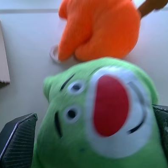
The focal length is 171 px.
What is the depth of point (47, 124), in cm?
9.6
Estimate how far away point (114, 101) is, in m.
0.087
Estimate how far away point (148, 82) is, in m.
0.102
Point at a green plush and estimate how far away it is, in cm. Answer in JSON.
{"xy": [105, 123], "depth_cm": 8.4}
